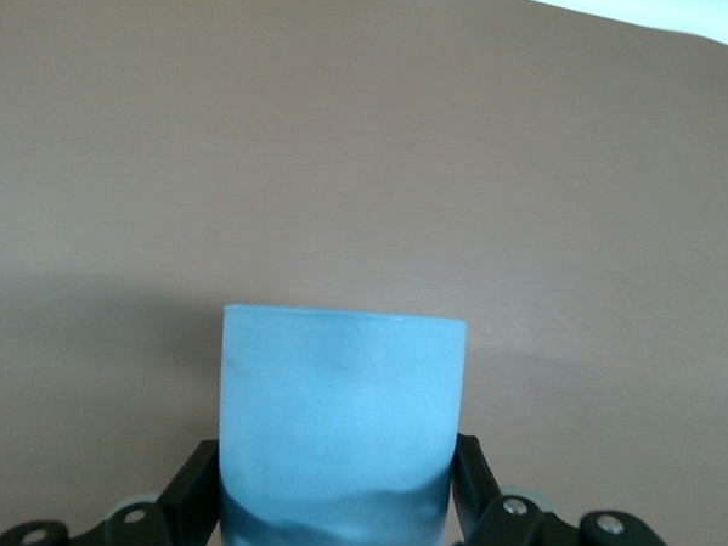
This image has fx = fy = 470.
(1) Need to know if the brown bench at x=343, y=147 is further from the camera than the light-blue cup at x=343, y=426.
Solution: yep
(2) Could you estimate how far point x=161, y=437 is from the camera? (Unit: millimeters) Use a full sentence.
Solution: The range from the camera to point x=161, y=437 is 247 millimeters.
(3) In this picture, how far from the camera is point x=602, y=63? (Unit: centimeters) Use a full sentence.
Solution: From the viewpoint of this photo, point x=602, y=63 is 28.7 centimeters away.
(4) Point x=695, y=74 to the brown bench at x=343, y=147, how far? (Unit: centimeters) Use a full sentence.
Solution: Measured point to point, point x=695, y=74 and the brown bench at x=343, y=147 are 22.5 centimeters apart.
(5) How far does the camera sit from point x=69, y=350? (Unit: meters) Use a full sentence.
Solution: From where the picture was taken, point x=69, y=350 is about 0.250 meters away.
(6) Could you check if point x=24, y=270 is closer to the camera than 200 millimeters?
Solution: nope
